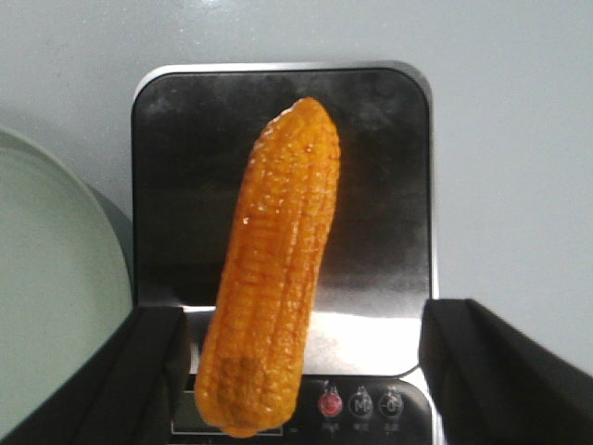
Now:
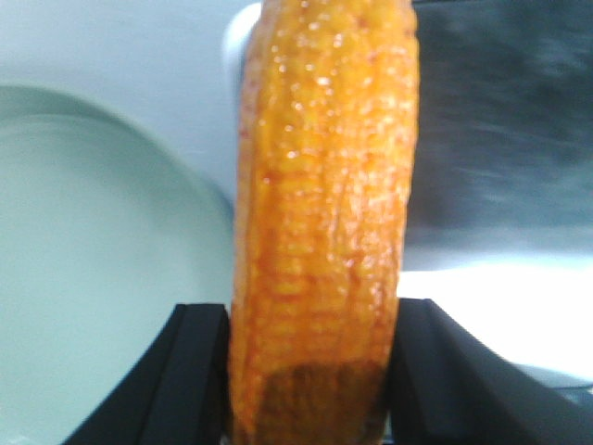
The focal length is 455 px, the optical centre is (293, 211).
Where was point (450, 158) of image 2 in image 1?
hidden
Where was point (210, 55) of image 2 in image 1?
[109, 108]
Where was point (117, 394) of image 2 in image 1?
on the gripper
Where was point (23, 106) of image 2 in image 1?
out of view
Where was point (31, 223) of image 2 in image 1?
out of view
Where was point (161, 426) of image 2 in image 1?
on the gripper
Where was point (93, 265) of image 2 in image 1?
out of view
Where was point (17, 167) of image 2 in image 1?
out of view
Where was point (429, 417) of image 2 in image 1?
on the gripper
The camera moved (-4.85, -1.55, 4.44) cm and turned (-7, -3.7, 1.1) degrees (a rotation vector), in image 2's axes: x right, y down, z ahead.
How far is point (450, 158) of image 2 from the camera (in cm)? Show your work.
Match in image 1: hidden, so can't triangulate
Depth ≈ 16.1 cm
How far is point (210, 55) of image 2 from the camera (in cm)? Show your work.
Match in image 1: (109, 108)
Lens distortion: small
Without the rotation = (109, 108) rotated by (7, 3.7, -1.1) degrees = (134, 54)
Parallax in x = 134 - 210 = -76 px
Pixels from centre = 134 - 293 = -159 px
Depth = (focal length × move right - pixels from centre × move ahead) / parallax = (455 × (-4.85) - (-159) × 4.44) / (-76) = (-2206.75 - (-705.96)) / (-76) = -1500.79 / (-76) = 19.7 cm
